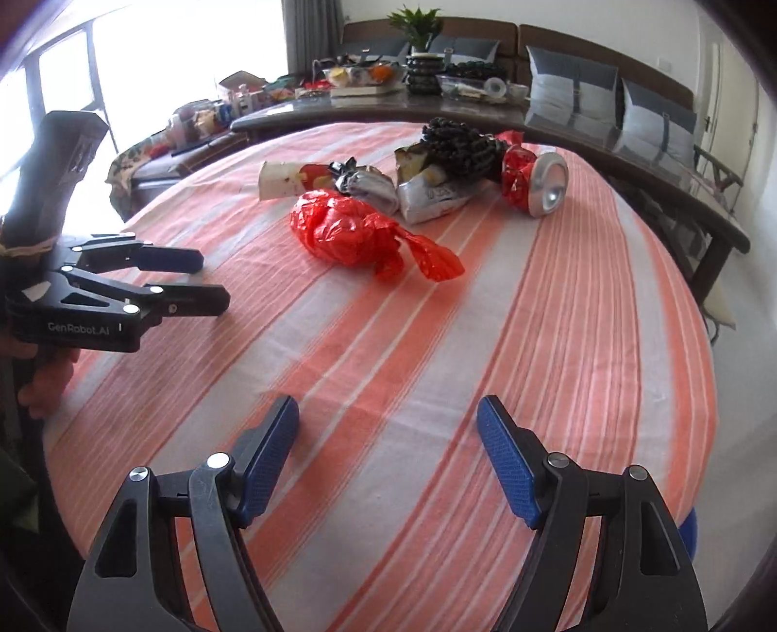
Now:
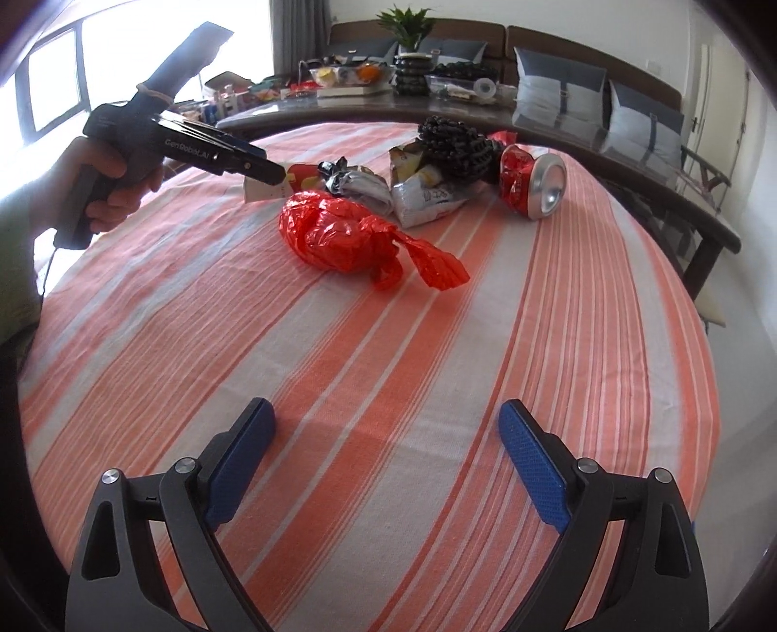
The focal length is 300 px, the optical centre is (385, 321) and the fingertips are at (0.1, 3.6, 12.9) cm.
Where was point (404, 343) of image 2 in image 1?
[402, 331]
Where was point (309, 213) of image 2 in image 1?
[317, 211]
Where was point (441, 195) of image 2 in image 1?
[444, 194]
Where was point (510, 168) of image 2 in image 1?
[511, 167]
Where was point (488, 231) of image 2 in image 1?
[489, 227]
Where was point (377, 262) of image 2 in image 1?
[380, 256]
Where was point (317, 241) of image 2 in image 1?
[325, 237]
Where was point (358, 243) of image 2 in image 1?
[361, 239]
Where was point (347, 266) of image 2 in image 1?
[352, 259]
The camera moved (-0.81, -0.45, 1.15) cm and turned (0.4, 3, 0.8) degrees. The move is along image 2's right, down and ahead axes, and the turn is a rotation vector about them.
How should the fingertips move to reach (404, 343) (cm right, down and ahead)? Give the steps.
Match in image 1: (402, 331)
Lens distortion: small
Without the rotation = (402, 331) rotated by (-0.4, -3, -0.8) degrees = (386, 333)
Disparity in x = 386 - 404 = -18 px
Pixels from centre = 386 - 385 = 1 px
Depth = (focal length * move right - pixels from centre * move ahead) / disparity = (300 * (-0.81) - 1 * 1.15) / (-18) = (-243 - 1.15) / (-18) = -244.15 / (-18) = 13.6 cm
Right of the camera = (x - centre x) * depth / focal length = (404 - 385) * 13.6 / 300 = 0.9 cm
Down from the camera = (y - centre y) * depth / focal length = (343 - 321) * 13.6 / 300 = 1.0 cm
From the fingertips = (right, down, depth) - fingertips = (0.9, 1.0, 13.6) - (0.1, 3.6, 12.9) = (0.8, -2.6, 0.7) cm
Between the fingers? no
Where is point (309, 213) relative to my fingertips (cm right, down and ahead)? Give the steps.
Match in image 1: (317, 211)
Lens distortion: too large to triangulate
Depth ≈ 15.7 cm
Right of the camera ≈ -4.3 cm
Down from the camera ≈ -6.0 cm
From the fingertips = (right, down, depth) - fingertips = (-4.3, -6.0, 15.7) - (0.1, 3.6, 12.9) = (-4.4, -9.6, 2.8) cm
Between the fingers? no
